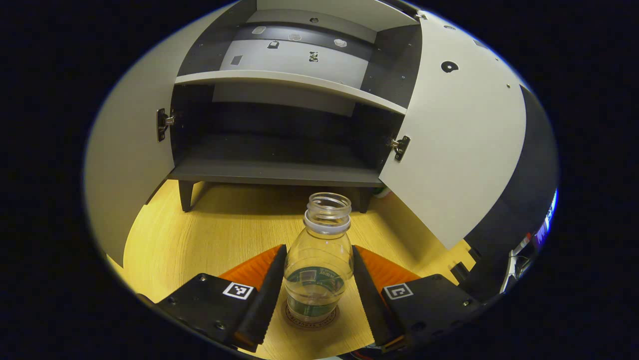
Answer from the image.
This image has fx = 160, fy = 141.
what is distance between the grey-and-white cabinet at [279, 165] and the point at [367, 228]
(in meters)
0.260 m
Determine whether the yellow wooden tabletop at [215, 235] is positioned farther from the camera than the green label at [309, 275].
yes
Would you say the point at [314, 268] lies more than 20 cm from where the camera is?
no
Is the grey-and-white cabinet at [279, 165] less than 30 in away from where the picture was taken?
yes
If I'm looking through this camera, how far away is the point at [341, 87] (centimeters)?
20.1 cm
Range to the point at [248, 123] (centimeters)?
42.4 cm
